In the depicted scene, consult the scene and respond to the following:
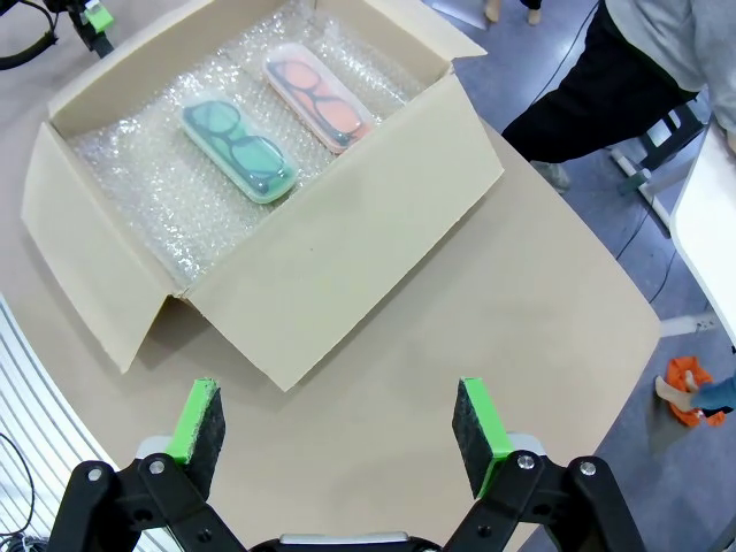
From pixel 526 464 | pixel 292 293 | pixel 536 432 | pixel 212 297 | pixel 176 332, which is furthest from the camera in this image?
pixel 536 432

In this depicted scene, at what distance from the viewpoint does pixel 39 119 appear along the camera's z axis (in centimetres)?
40.3

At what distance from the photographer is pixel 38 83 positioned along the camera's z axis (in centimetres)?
41.1

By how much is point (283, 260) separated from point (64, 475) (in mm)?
347

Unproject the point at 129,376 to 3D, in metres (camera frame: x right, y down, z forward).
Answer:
(-0.247, 0.095, 0.373)

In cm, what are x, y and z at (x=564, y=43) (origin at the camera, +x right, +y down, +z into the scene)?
(106.7, -131.8, 182.5)

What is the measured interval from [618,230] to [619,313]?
1.36 meters

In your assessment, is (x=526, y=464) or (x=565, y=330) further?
(x=565, y=330)

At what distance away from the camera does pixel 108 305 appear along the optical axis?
12.68 inches

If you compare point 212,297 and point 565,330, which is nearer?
point 212,297

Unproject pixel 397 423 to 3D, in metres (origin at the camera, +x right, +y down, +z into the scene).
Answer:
(0.029, 0.142, 0.408)

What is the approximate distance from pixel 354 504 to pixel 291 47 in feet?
1.72

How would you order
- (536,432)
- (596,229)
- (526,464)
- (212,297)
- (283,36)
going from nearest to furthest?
(526,464) < (212,297) < (536,432) < (283,36) < (596,229)

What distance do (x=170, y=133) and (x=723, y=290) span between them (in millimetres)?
891

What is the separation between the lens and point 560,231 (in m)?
0.49

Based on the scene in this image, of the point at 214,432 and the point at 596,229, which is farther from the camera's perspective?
the point at 596,229

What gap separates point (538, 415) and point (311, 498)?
0.876ft

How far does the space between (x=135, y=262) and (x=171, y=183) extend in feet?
0.48

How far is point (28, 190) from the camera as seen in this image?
13.02 inches

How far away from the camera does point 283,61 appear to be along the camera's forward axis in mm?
440

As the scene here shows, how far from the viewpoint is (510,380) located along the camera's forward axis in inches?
17.16

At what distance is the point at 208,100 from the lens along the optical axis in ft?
1.42

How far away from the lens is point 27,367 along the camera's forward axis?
0.35 metres
